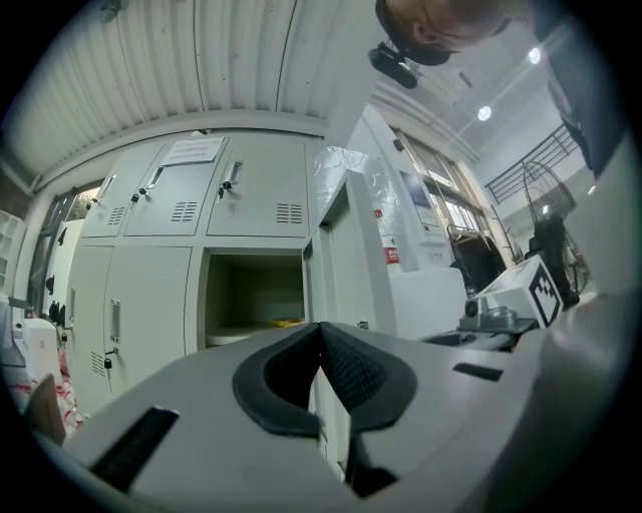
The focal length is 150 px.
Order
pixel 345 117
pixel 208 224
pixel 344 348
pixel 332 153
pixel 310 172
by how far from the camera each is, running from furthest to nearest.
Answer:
pixel 345 117 > pixel 332 153 > pixel 310 172 > pixel 208 224 > pixel 344 348

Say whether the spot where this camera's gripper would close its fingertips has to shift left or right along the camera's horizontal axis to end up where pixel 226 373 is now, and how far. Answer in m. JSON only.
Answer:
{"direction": "left", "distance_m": 0.046}

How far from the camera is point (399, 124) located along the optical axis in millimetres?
2779

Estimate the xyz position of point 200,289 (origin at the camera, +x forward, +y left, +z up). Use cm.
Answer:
(27.8, 26.7, -8.1)

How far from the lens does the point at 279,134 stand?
1.17 metres

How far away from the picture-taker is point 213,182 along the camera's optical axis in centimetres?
36.3

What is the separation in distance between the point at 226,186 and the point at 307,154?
1.028 feet

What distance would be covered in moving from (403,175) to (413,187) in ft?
0.58

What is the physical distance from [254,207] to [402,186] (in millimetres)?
1529

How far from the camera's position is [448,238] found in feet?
4.42

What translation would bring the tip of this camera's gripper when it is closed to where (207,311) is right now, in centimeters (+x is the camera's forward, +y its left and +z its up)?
(20.0, 29.0, -9.2)

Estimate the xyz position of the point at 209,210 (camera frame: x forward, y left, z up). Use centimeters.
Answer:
(33.5, 29.1, 10.9)

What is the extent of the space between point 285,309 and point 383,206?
62.7 centimetres

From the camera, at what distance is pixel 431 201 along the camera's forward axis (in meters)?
1.47

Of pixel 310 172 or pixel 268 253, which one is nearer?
pixel 268 253

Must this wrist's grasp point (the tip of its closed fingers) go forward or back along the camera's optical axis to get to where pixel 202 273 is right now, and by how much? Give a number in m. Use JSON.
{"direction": "forward", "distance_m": 0.182}

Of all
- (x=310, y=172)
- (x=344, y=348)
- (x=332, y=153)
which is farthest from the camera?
(x=332, y=153)

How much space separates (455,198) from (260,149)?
148.73 inches

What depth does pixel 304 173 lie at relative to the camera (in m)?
0.46

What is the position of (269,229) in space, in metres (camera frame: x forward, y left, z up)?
(0.364, 0.129, 0.056)

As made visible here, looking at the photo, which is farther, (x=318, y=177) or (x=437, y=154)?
(x=437, y=154)

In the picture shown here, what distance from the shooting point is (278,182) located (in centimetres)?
41.9

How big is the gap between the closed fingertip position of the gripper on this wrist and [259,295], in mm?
610

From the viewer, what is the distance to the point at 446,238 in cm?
132.4

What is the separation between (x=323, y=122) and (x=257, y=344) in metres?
1.75

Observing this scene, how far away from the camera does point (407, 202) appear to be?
1307mm

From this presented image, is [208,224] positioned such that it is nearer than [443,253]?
Yes
